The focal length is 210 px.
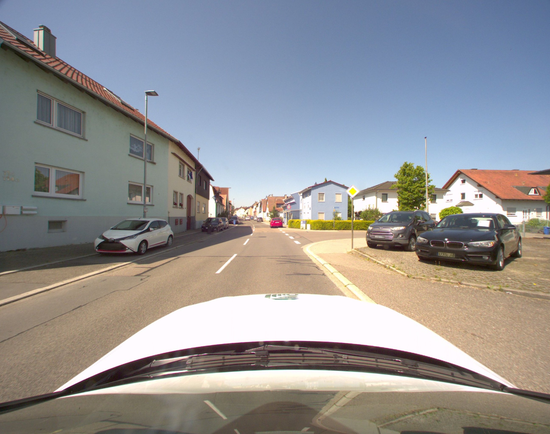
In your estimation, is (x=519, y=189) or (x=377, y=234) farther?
(x=519, y=189)

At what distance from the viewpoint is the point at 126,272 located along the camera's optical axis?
231 inches

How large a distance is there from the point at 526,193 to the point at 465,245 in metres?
41.2

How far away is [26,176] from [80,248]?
324cm

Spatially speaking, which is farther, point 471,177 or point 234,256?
point 471,177

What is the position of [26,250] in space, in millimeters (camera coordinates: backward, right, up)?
(-7598, -9315, -1281)

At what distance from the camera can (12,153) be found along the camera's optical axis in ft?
24.7

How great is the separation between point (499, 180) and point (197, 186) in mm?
46596

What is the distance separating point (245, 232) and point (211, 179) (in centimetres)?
1382

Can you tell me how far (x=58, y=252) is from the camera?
304 inches

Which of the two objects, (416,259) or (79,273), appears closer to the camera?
(79,273)

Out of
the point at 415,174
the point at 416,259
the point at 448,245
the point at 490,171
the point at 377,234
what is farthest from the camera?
the point at 490,171

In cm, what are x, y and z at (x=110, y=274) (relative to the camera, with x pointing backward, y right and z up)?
(-568, -465, -161)

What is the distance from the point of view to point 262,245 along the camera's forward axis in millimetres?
11310

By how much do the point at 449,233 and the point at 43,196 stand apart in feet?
47.6

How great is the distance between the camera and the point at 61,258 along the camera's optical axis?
281 inches

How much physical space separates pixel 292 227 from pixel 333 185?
28.2 feet

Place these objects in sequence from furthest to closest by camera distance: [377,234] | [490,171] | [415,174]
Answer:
1. [490,171]
2. [415,174]
3. [377,234]

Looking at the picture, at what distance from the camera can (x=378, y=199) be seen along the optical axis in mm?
30564

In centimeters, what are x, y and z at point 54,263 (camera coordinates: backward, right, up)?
(-650, -707, -149)

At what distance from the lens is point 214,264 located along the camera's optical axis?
672 cm

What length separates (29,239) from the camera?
26.1 ft

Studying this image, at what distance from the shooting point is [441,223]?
22.3 ft
